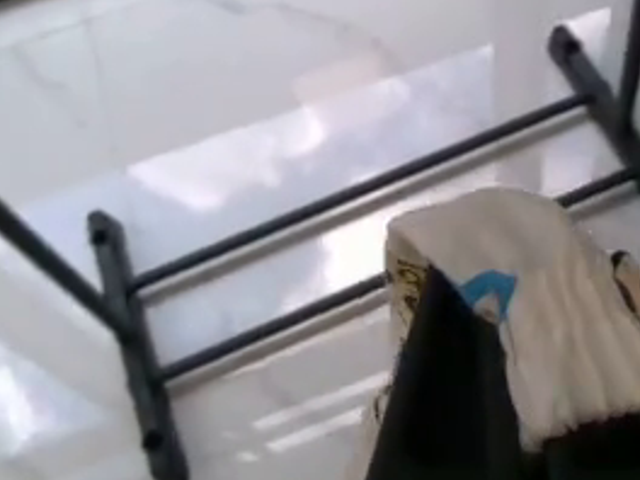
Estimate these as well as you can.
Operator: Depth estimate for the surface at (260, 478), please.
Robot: Approximately 0.989 meters.
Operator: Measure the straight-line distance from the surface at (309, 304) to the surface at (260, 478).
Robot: Somewhere around 0.240 meters.
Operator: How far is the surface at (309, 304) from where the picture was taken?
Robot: 1.097 meters, roughly.
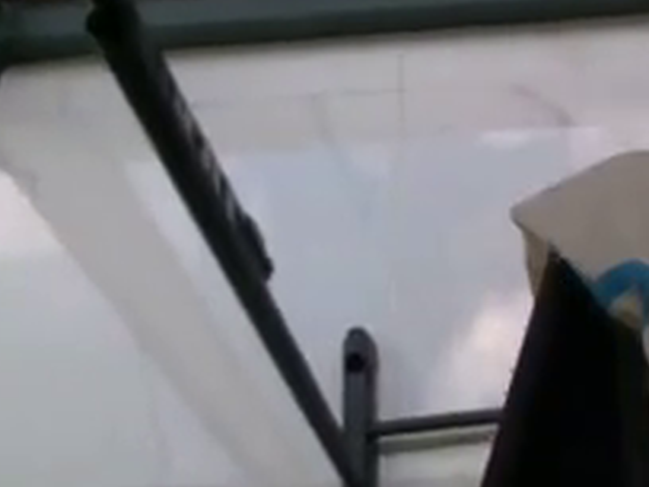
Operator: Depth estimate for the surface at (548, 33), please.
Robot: Approximately 1.575 meters.
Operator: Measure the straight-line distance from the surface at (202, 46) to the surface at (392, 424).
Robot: Somewhere around 0.723 meters.
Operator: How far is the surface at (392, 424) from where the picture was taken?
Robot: 1.269 meters, roughly.
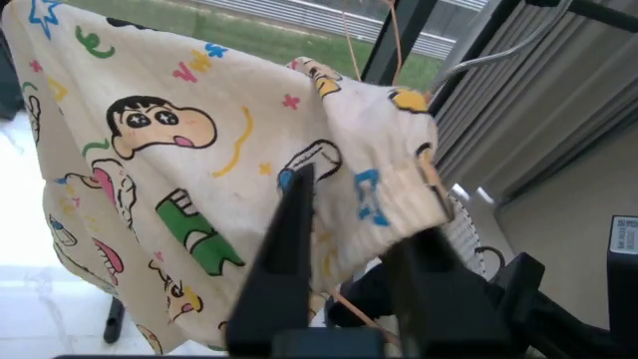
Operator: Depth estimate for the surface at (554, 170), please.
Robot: Approximately 1.662 meters.
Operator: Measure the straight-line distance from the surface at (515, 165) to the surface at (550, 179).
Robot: Somewhere around 0.178 meters.
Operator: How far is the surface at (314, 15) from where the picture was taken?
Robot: 1.263 meters, roughly.
